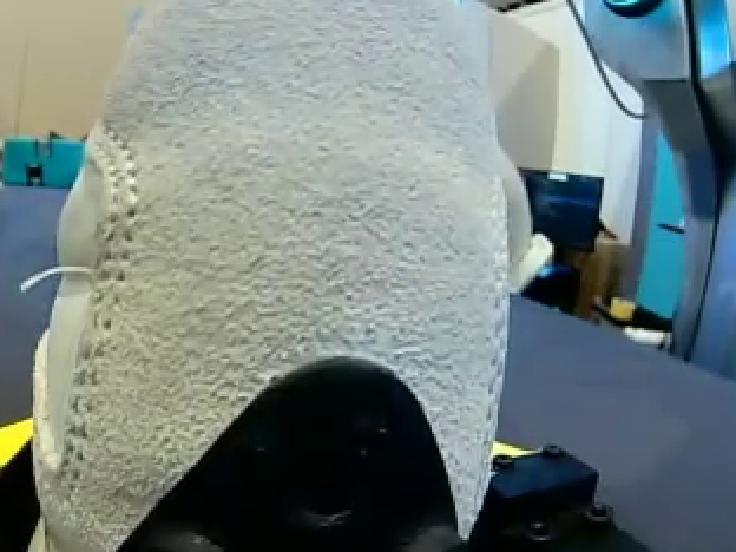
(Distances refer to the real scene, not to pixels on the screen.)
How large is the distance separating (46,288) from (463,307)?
30.2cm

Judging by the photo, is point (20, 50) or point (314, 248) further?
point (20, 50)

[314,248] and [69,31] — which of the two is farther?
[69,31]

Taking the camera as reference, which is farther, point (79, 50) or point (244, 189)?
point (79, 50)

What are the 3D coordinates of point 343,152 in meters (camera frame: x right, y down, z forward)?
(-0.003, -0.016, 0.065)

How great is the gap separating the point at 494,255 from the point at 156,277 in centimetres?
4.8

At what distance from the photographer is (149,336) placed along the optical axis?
0.06 metres

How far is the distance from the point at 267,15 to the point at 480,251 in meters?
0.05

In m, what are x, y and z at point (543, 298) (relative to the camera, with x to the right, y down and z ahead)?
(0.892, 0.121, 2.405)

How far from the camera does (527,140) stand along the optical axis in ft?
9.31

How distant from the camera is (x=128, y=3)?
1.88m

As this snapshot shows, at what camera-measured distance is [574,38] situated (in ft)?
9.31

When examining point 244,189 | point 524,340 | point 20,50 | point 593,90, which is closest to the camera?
point 244,189

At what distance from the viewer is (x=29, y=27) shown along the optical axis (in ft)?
5.77

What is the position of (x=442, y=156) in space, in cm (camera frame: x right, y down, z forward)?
(1.1, -1.7, 7.1)

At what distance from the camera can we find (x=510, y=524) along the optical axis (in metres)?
0.07

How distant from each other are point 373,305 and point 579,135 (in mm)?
3232

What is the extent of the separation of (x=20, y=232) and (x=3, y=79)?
6.945ft

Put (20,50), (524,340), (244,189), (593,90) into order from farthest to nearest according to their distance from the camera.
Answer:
(593,90), (20,50), (524,340), (244,189)

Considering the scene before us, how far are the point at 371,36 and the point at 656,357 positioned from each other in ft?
1.23

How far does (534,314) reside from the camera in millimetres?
429

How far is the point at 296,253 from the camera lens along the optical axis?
0.06 m

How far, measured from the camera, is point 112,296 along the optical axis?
0.190 ft
